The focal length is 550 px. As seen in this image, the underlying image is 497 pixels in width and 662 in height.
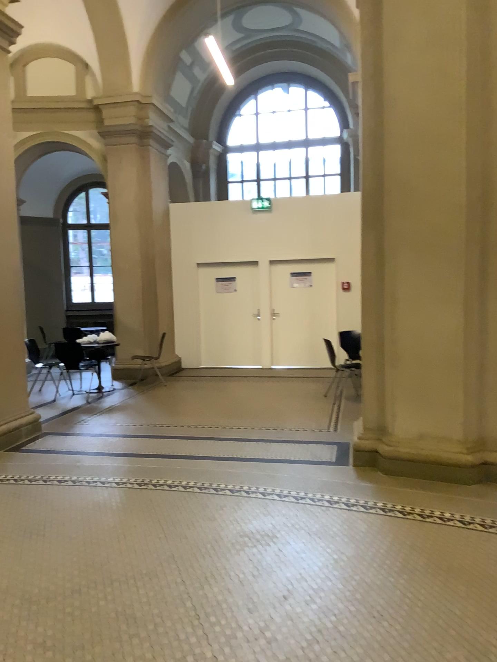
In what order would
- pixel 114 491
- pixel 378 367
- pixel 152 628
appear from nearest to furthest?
pixel 152 628, pixel 114 491, pixel 378 367

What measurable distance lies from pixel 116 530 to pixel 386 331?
2.55 meters

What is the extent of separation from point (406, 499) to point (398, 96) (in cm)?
298

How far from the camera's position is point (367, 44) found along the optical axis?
14.0ft

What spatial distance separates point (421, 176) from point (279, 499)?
8.52 feet

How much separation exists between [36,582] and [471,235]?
141 inches

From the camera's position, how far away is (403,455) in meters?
4.32

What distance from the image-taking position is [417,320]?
13.9 ft

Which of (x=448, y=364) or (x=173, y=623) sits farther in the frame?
(x=448, y=364)

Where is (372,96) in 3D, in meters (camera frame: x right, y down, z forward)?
(0.96, -1.82, 4.30)

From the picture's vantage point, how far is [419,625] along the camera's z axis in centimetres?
243

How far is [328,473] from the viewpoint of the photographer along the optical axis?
4.41 m

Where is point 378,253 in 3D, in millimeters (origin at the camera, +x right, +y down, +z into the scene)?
(1043, -615, 4492)

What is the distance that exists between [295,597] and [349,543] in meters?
0.65

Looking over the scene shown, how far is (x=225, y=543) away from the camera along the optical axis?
325 cm

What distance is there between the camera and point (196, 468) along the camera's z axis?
457 cm

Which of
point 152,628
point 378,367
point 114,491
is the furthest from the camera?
point 378,367

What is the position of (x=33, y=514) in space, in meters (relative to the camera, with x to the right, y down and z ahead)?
(-1.47, 1.26, 3.76)

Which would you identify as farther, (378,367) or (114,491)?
(378,367)

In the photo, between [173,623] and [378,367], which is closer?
[173,623]

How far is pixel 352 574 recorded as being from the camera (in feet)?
9.43

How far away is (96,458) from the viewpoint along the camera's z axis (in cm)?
485

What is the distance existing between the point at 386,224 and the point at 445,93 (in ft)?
3.37
